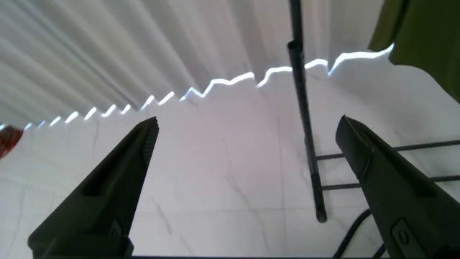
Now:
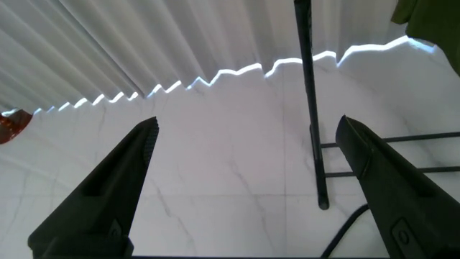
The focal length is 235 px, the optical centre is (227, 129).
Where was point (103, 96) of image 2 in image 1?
[95, 109]
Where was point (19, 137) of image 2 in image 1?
[11, 154]
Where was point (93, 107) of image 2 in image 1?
[86, 121]
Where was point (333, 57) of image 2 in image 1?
[325, 65]
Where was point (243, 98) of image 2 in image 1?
[237, 109]
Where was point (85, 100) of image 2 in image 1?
[76, 114]
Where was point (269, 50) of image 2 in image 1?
[261, 58]
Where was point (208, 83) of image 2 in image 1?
[201, 93]
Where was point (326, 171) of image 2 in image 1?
[323, 184]
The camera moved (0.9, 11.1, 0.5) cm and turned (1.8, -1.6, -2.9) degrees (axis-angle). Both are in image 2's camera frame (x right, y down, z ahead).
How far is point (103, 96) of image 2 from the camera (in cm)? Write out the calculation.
Same point in image 1: (95, 109)
Lens distortion: small
Without the rotation = (95, 109) rotated by (-1.8, 1.6, 2.9) degrees = (105, 110)
Parallax in y = 110 − 96 = 14 px
Pixels from centre = 110 − 129 = -19 px
Depth = (focal length × move down − pixels from centre × move ahead) ÷ parallax = (235 × 11.1 − (-19) × 0.5) ÷ 14 = (2608.5 − (-9.5)) ÷ 14 = 2618 ÷ 14 = 187.0 cm
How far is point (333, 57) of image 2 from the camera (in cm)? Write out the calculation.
Same point in image 1: (325, 65)
Lens distortion: small
Without the rotation = (325, 65) rotated by (-1.8, 1.6, 2.9) degrees = (335, 77)
Parallax in y = 77 − 57 = 20 px
Pixels from centre = 77 − 129 = -52 px
Depth = (focal length × move down − pixels from centre × move ahead) ÷ parallax = (235 × 11.1 − (-52) × 0.5) ÷ 20 = (2608.5 − (-26)) ÷ 20 = 2634.5 ÷ 20 = 131.7 cm
